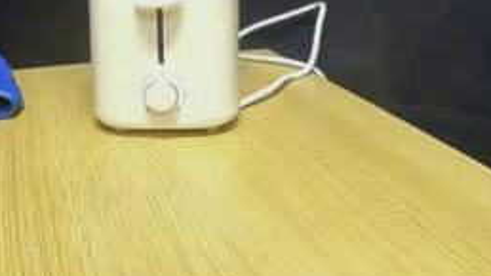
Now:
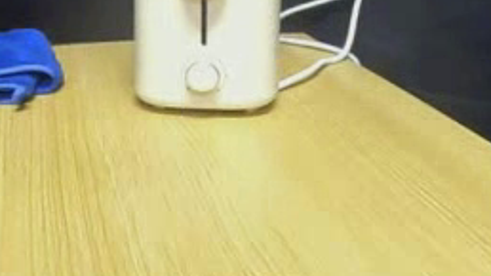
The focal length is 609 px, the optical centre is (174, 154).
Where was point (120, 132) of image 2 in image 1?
[79, 155]
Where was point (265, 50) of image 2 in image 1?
[224, 67]
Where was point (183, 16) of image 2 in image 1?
[139, 34]
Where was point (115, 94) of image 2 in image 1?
[74, 117]
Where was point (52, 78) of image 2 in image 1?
[11, 103]
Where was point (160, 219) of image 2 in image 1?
[118, 242]
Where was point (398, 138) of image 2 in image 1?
[364, 150]
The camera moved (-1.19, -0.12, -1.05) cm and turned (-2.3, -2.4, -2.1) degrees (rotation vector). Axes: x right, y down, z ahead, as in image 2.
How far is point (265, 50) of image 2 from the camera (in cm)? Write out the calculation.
Match in image 1: (224, 67)
Lens distortion: too large to triangulate
Estimated depth ~ 51.8 cm
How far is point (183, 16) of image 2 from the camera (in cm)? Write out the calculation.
Match in image 1: (139, 34)
Lens distortion: too large to triangulate
Estimated depth ~ 50.0 cm
